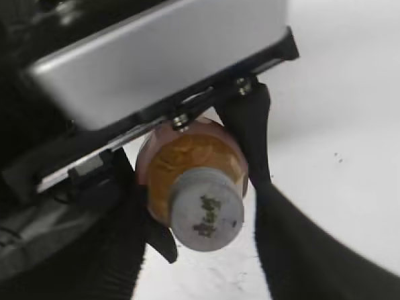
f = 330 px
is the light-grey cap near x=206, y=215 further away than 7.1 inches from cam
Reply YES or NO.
NO.

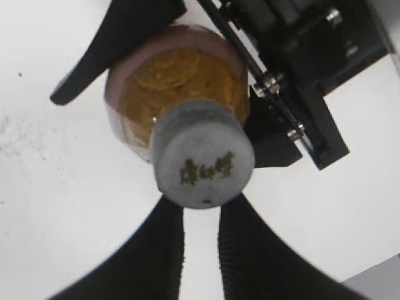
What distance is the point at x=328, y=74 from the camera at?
The depth is 4.6 inches.

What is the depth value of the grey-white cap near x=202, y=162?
Looks like 3.5 inches.

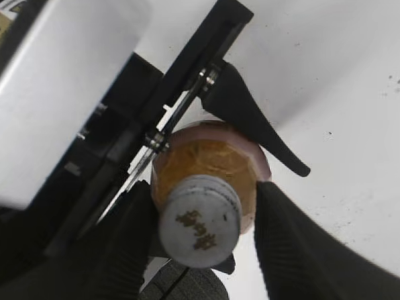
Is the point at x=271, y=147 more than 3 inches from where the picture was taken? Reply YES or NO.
YES.

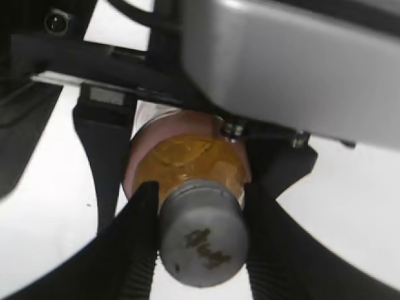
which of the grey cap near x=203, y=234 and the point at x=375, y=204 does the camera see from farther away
The point at x=375, y=204 is further away.

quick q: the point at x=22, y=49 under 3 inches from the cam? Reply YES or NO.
NO.

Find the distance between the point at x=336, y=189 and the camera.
I'd estimate 14.3 inches.

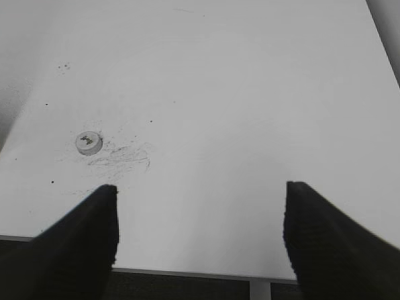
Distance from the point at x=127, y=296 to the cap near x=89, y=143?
Best guess: 32.3 inches.

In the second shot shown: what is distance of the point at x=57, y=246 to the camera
The point at x=57, y=246 sits about 14.5 inches away.

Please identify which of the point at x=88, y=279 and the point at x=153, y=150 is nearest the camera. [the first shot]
That's the point at x=88, y=279.

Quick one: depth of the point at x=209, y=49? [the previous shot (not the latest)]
2.9 inches, roughly.

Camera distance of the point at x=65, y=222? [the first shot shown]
It's roughly 6.8 inches from the lens.

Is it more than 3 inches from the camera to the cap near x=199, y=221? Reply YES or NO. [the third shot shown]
YES.

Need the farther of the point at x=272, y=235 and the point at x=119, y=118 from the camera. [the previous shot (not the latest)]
It would be the point at x=119, y=118.

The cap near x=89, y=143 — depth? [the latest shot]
Approximately 15.9 inches.

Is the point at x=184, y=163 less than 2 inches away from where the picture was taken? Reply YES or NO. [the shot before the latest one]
NO.

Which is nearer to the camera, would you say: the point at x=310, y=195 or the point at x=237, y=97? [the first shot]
The point at x=237, y=97 is the nearer one.

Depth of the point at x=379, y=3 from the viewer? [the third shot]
Roughly 11.4 inches from the viewpoint.

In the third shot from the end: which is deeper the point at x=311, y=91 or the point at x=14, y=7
The point at x=311, y=91 sits farther back.

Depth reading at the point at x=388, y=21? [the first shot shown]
I'd estimate 13.0 inches.

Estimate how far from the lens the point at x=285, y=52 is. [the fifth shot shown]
About 20.0 inches.

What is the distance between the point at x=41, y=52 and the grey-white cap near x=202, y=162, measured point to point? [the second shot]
roughly 9.4 inches

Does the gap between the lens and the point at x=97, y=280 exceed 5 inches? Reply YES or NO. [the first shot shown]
NO.

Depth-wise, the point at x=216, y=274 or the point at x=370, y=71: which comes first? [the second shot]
The point at x=370, y=71 sits closer.

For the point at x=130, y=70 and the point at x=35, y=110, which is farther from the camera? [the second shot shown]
The point at x=35, y=110 is farther.

